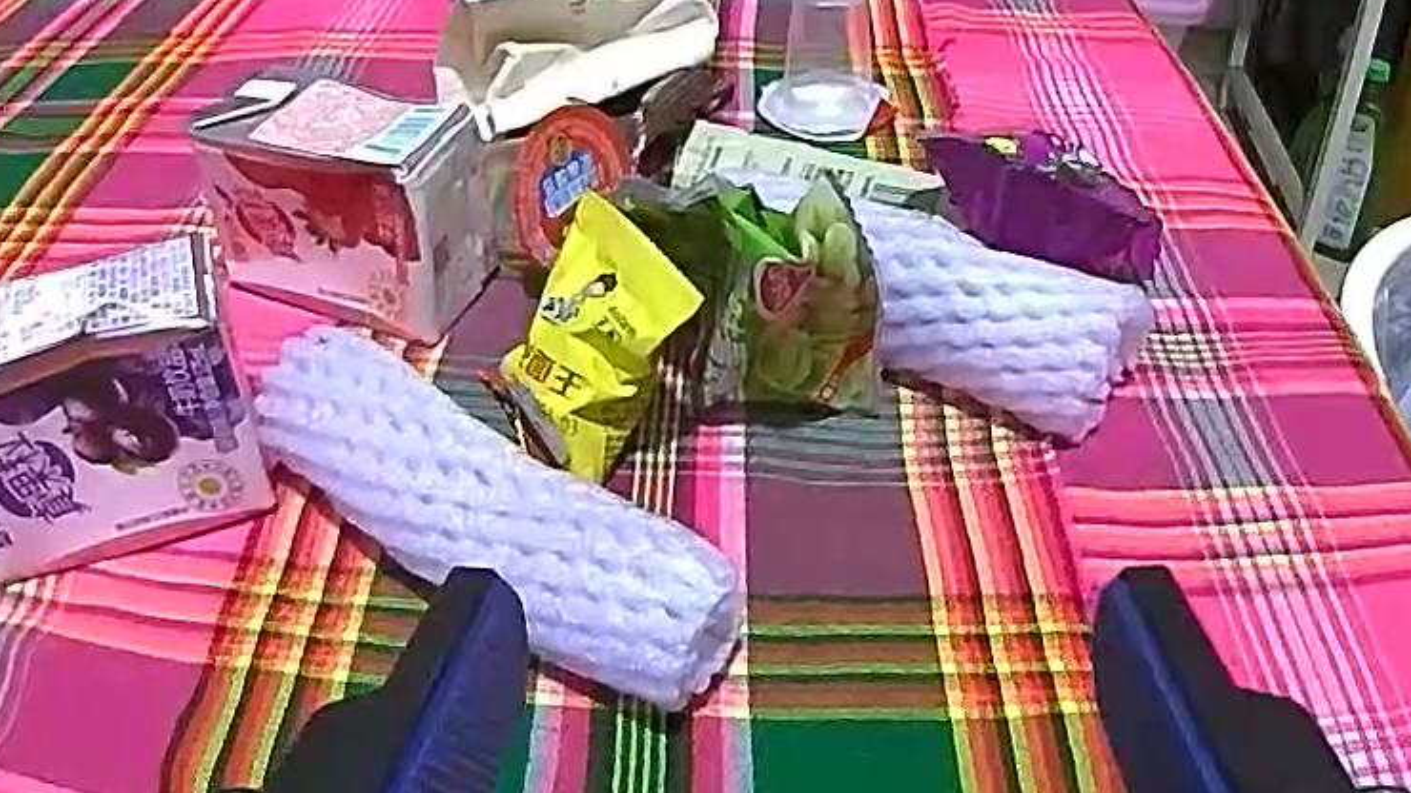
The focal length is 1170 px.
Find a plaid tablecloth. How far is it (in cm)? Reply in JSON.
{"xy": [834, 761], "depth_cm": 19.4}
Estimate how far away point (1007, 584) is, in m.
0.231
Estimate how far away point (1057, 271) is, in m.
0.268
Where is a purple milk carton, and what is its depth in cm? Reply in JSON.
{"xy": [90, 418], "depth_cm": 20.2}
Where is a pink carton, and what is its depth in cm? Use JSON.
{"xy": [347, 189], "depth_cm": 26.3}
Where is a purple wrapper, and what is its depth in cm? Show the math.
Position in the image: (1043, 199)
Edge pixels: (925, 165), (1162, 230)
Span in pixels = sqrt((1162 - 925)^2 + (230 - 165)^2) = 246 px
True span: about 6.4 cm
Distance from the camera = focal length * true span / span in pixels = 1170 * 6.4 / 246 = 30.4 cm
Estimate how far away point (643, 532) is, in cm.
20.0
